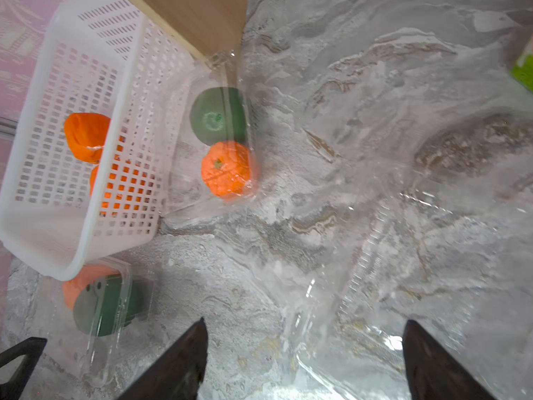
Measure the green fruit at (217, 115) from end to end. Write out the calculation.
True span ≈ 5.9 cm
Edges: (215, 87), (219, 142)
Span in pixels = √((219 − 215)² + (142 − 87)²) = 55 px
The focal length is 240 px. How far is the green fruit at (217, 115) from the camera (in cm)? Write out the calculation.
Depth = focal length × true span / span in pixels = 240 × 5.9 / 55 = 25.7 cm
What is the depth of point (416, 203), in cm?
22.2
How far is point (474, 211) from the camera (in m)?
0.202
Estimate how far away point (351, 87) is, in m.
0.266
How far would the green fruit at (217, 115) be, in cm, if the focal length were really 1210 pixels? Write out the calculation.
Depth = focal length × true span / span in pixels = 1210 × 5.9 / 55 = 129.8 cm
